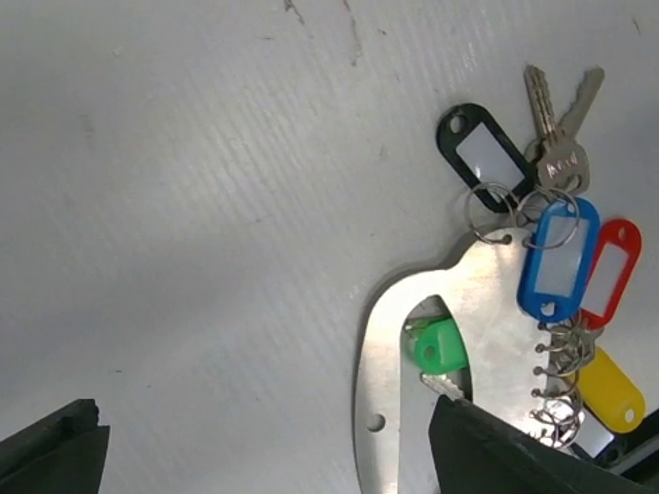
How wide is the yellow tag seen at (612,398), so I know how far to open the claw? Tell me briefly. I'd put it at 2.3 centimeters.
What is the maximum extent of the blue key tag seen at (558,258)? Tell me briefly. Approximately 4.5 centimeters.
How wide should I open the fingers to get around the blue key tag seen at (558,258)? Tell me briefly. Just about 2.4 centimeters.
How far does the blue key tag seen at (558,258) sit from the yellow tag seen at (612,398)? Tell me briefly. Looks like 8.2 centimeters.
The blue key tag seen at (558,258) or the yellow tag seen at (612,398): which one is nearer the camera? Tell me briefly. It's the blue key tag.
